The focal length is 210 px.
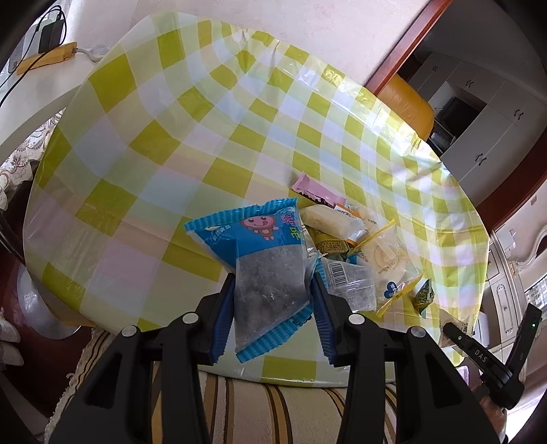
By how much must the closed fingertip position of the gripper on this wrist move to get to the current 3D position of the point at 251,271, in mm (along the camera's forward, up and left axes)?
(-25, 12, 11)

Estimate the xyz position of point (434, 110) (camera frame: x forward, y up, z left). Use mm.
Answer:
(2132, 1775, -2427)

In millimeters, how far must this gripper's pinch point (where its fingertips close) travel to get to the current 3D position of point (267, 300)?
31

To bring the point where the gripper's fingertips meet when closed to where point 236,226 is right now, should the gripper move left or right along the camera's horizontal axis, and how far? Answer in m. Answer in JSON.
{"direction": "left", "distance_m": 0.023}

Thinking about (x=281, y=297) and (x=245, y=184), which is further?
(x=245, y=184)

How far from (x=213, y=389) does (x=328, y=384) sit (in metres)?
0.120

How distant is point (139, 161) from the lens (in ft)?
0.687

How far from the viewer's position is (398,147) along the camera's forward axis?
1.755 feet

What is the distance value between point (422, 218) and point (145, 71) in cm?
66.4

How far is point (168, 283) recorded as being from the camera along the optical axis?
16.5 cm

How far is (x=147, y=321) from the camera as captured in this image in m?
0.138

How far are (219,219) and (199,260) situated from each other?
8.2 centimetres

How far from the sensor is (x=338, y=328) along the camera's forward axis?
72 millimetres

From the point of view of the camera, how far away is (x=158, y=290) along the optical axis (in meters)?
0.157

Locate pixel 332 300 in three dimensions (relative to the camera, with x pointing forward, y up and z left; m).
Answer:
(0.089, -0.033, -0.026)

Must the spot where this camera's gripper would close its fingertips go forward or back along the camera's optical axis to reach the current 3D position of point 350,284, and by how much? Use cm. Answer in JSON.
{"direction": "forward", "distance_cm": 7.5}

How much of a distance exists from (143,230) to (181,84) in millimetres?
242

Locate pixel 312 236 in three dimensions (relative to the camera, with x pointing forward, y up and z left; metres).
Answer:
(0.259, -0.012, -0.048)

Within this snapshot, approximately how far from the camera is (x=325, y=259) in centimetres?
22.4

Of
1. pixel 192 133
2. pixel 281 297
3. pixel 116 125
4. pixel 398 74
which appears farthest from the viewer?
pixel 398 74

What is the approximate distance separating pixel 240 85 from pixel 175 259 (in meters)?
0.381

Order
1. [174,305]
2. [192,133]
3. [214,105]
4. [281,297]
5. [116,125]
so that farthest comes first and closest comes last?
[214,105] → [192,133] → [116,125] → [174,305] → [281,297]

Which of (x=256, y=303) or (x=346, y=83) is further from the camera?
(x=346, y=83)

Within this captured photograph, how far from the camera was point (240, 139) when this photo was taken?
32.5 cm

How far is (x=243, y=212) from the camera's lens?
0.132 metres

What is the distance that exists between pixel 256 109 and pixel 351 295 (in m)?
0.380
